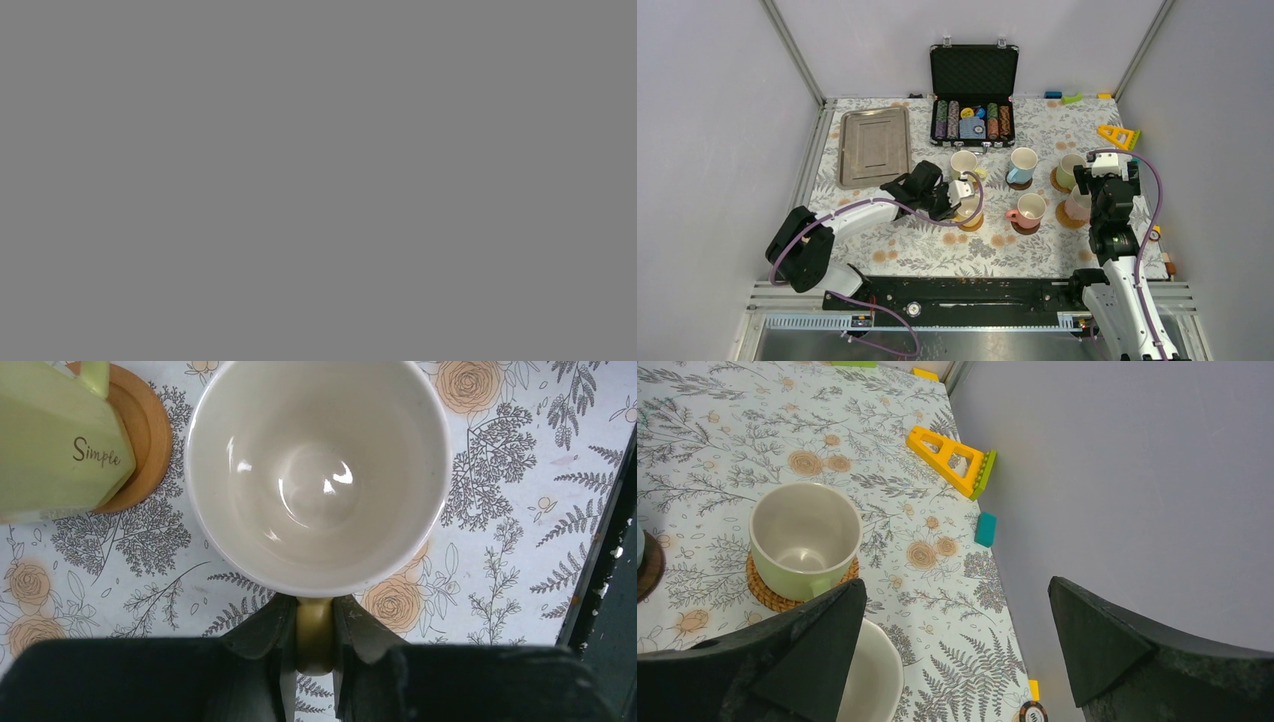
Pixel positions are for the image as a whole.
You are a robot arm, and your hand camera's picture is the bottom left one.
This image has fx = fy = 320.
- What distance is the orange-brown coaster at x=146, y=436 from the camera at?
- 19.5 cm.
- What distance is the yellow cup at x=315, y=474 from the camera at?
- 14.2 cm.
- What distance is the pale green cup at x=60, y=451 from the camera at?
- 12.8 cm.
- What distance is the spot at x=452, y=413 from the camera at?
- 19.9 cm.
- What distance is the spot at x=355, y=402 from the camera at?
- 11.8 cm.
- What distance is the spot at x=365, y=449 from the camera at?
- 13.0 cm.
